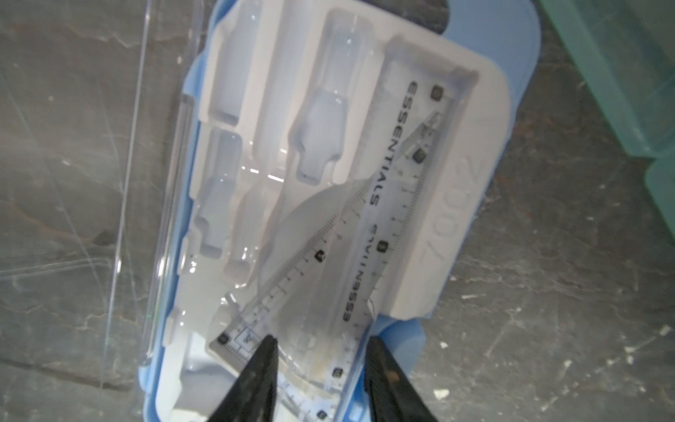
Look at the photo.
Q: From this vantage point, how far off is the spot at (270, 357)? I need it in cm.
A: About 8 centimetres from the camera.
Q: What is the true 3D distance from the spot at (226, 304) to the spot at (489, 255)? I need it in cm.
A: I get 11 centimetres.
Q: Quick one: depth of the spot at (180, 375)? I need it in cm.
A: The depth is 10 centimetres.
Q: How far is the spot at (489, 255) from me, looking through this camera? I need it in cm.
A: It's 11 centimetres away.
